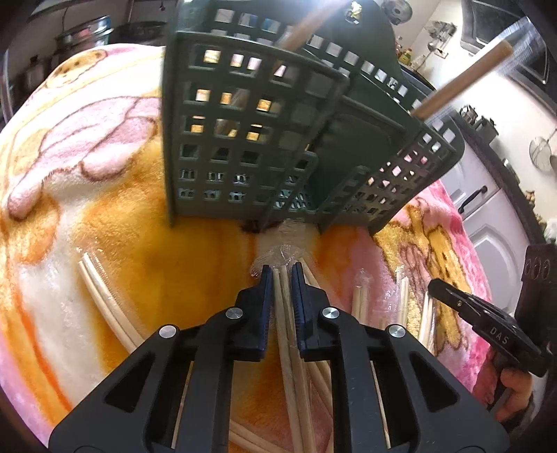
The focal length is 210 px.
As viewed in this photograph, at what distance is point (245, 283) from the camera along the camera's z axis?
0.388ft

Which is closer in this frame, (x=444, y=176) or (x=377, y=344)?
(x=377, y=344)

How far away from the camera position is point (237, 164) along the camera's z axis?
97 mm

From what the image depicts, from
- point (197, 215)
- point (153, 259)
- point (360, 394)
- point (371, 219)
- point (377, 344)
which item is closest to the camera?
point (360, 394)

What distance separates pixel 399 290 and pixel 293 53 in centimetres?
18.4

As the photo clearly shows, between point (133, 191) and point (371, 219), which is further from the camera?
point (371, 219)

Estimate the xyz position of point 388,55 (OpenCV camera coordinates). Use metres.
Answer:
(0.082, -0.124, 0.107)

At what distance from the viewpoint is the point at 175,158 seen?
8.4cm

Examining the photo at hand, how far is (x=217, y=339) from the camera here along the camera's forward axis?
0.065 m

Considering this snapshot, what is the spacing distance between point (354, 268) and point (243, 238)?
0.086m

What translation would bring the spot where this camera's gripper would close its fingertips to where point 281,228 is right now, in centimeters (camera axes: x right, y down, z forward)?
(0.3, -3.1, 1.8)

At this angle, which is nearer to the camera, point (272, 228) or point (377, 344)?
point (377, 344)

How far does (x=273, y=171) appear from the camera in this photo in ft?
0.343

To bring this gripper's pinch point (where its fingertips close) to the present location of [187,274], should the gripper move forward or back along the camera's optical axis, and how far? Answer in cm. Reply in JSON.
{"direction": "back", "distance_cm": 2.3}

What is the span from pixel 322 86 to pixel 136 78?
0.934 feet

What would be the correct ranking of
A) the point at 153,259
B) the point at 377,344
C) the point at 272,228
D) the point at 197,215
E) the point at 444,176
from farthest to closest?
the point at 444,176 > the point at 272,228 > the point at 197,215 > the point at 153,259 > the point at 377,344

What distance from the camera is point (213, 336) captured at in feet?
0.217

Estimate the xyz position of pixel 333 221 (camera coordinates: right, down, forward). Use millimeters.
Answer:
(43, -1, 164)

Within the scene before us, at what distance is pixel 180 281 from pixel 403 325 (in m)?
0.164

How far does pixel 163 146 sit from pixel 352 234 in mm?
152

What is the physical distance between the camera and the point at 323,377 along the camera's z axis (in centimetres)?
9.7

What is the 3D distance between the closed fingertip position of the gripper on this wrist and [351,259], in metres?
0.063

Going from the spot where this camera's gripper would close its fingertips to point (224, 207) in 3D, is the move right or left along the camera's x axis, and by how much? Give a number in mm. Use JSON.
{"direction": "left", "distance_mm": 31}

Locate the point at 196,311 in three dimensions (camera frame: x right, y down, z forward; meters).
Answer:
(-0.042, 0.046, 0.099)

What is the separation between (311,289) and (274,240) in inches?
2.02

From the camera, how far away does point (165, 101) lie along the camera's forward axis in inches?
2.30

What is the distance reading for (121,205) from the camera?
0.111 metres
